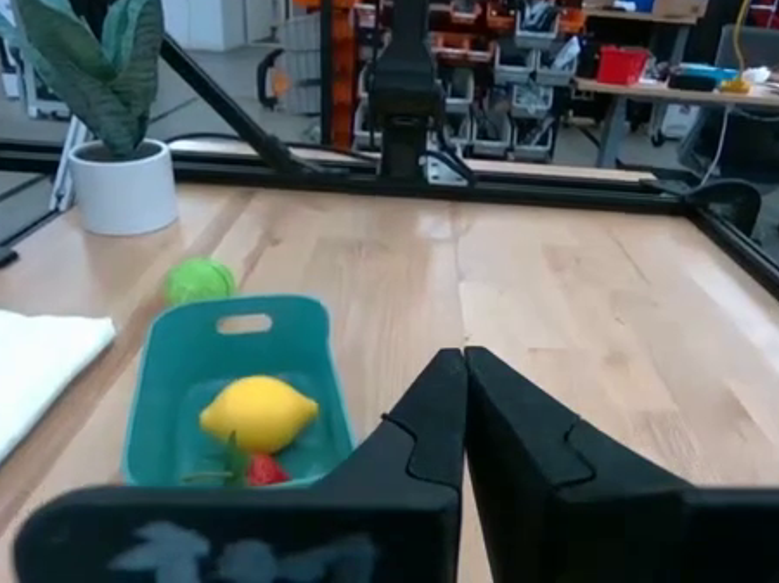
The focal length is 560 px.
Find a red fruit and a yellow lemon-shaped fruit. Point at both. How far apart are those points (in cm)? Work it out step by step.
Red fruit: at (267, 473), depth ≈ 28.3 cm
Yellow lemon-shaped fruit: at (258, 410), depth ≈ 30.3 cm
Difference in the image plane ≈ 2.9 cm
Depth difference = 30.3 - 28.3 = 2.0 cm
Straight-line distance = sqrt(difference in the image plane^2 + depth difference^2) = sqrt(2.9^2 + 2.0^2) = 3.5 cm
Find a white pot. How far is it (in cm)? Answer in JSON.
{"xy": [123, 187], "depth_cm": 54.6}
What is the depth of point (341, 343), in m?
0.43
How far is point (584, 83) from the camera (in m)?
2.20
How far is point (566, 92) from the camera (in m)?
2.23
